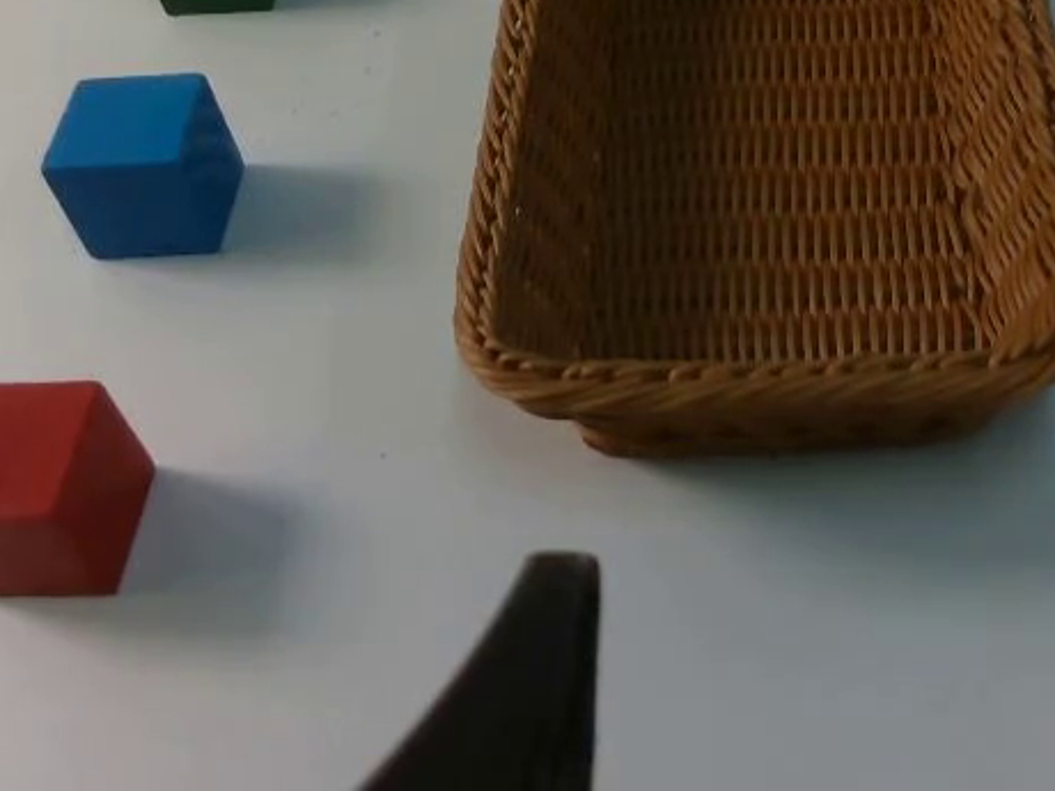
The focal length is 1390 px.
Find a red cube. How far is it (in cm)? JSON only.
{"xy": [37, 471], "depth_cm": 42.2}
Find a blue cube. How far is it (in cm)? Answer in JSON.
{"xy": [143, 166], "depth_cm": 50.7}
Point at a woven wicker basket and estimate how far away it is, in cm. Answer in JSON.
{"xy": [785, 212], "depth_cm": 52.7}
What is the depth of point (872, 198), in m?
0.526
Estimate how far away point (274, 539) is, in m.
0.457
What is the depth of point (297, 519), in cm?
46.1
